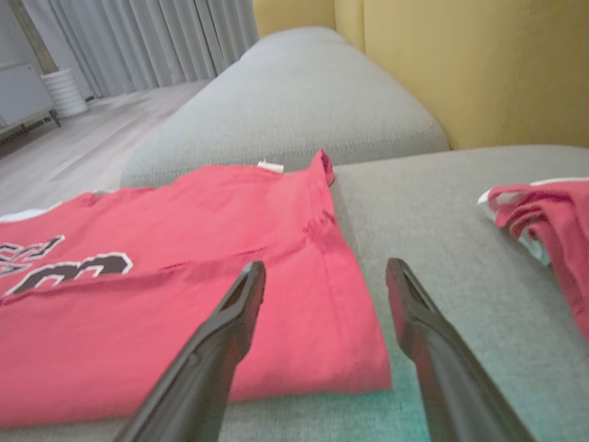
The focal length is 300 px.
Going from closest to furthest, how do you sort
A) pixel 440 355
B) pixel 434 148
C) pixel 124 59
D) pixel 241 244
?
pixel 440 355 < pixel 241 244 < pixel 434 148 < pixel 124 59

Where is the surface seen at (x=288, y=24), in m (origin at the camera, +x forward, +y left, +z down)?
(2.253, 0.036, -1.391)

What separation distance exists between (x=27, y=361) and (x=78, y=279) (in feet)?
0.18

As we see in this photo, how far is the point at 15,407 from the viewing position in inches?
4.89

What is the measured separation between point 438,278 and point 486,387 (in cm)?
10.1

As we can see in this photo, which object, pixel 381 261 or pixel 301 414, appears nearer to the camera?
pixel 301 414

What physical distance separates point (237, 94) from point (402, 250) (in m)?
0.59

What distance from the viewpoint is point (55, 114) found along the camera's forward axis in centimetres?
255.3

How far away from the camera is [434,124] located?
465mm

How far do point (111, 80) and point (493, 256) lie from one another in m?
3.92

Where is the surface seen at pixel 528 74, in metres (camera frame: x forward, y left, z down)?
(0.341, -0.277, -0.175)

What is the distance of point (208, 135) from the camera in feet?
1.67

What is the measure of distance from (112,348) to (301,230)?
113mm

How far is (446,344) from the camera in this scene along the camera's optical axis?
0.225 ft

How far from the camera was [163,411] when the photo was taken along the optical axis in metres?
0.06

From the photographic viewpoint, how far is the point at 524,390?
0.10 meters

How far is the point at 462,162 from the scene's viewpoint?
0.908 ft

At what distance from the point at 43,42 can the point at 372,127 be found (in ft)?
10.79

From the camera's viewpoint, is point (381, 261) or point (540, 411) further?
point (381, 261)

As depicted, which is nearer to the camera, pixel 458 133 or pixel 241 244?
pixel 241 244

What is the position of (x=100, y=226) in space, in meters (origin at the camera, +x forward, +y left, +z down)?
(0.254, 0.155, 0.005)

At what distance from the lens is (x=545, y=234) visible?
0.394 feet

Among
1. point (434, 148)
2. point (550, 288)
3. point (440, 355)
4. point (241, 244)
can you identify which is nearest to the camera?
point (440, 355)
